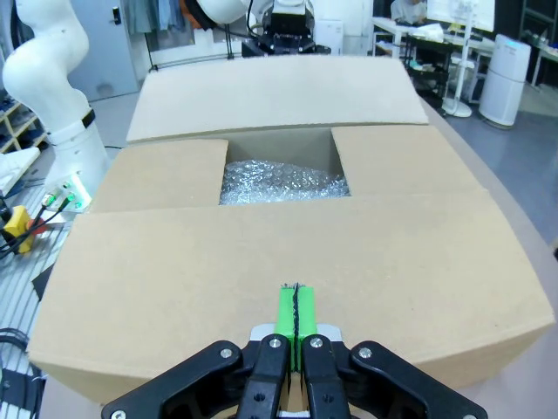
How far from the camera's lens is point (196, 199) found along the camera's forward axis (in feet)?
0.801

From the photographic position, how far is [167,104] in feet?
1.131

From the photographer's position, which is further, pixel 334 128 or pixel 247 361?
pixel 334 128

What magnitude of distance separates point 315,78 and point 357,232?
0.238m

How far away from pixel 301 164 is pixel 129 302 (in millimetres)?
244

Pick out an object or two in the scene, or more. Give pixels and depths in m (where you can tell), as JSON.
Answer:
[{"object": "bubble wrap", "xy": [283, 182]}, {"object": "box", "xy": [262, 253], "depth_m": 0.193}]

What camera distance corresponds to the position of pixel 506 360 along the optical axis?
17.5 centimetres

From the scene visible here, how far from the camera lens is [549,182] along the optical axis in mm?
1821

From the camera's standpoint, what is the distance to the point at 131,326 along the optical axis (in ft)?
0.522

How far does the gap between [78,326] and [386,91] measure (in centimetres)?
37.9

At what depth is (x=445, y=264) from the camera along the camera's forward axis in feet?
0.587

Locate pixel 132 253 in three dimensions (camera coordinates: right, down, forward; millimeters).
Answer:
(-100, 24, 198)

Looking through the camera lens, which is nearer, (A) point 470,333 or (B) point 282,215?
(A) point 470,333

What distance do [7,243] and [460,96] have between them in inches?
140.64

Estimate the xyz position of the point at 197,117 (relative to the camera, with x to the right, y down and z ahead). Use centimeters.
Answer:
(-9.0, -11.1, 33.0)

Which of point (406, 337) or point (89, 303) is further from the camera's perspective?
point (89, 303)

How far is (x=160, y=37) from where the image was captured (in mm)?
3381

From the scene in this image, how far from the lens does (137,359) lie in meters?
0.146
